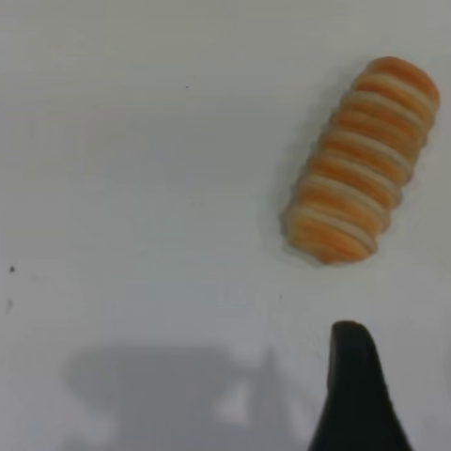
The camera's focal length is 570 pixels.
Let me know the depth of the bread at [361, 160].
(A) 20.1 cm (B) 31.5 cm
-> (B)
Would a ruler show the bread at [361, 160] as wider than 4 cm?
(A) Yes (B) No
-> (A)
